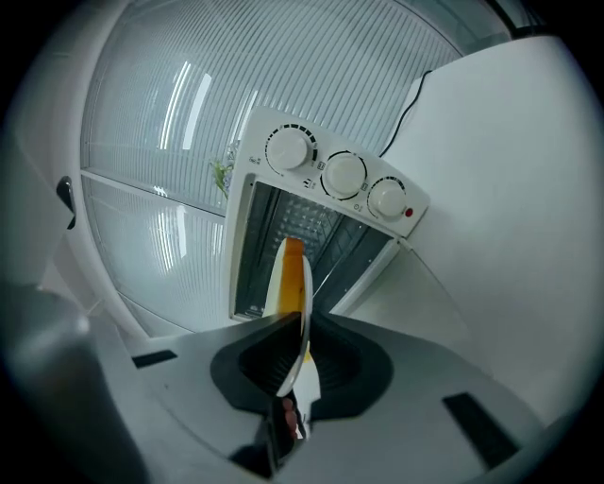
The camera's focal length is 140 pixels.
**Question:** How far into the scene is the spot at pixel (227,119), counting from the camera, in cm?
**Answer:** roughly 32.4 cm

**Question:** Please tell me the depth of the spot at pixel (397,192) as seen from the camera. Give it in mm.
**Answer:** roughly 150 mm

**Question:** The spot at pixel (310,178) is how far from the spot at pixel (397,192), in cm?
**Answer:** roughly 10.6 cm

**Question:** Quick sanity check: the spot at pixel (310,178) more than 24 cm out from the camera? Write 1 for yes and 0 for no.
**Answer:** 0

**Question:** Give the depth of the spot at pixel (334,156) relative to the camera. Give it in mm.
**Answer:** roughly 138 mm

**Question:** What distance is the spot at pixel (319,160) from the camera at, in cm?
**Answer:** roughly 14.0 cm

